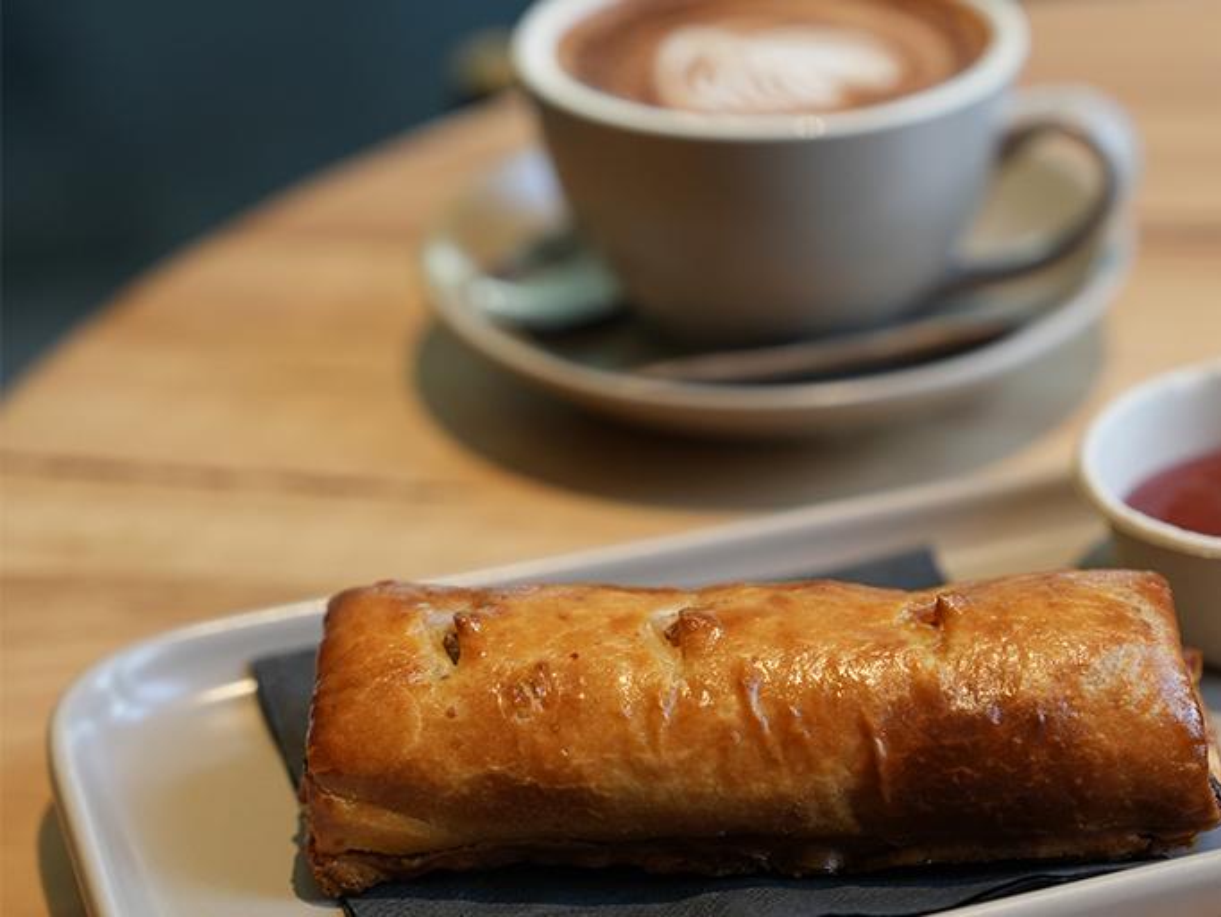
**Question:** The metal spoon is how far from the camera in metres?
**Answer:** The depth of the metal spoon is 0.609 metres.

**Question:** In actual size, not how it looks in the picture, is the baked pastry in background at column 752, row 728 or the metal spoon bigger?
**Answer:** Regardless of how they appear in the image, the bigger of the baked pastry in background at column 752, row 728 and the metal spoon is the baked pastry in background.

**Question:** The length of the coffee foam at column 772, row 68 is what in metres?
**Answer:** The true length of the coffee foam at column 772, row 68, not its pixel size, is 0.053 metres.

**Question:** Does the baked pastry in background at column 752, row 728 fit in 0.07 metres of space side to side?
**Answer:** Yes

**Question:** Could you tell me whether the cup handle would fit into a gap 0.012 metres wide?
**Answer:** No

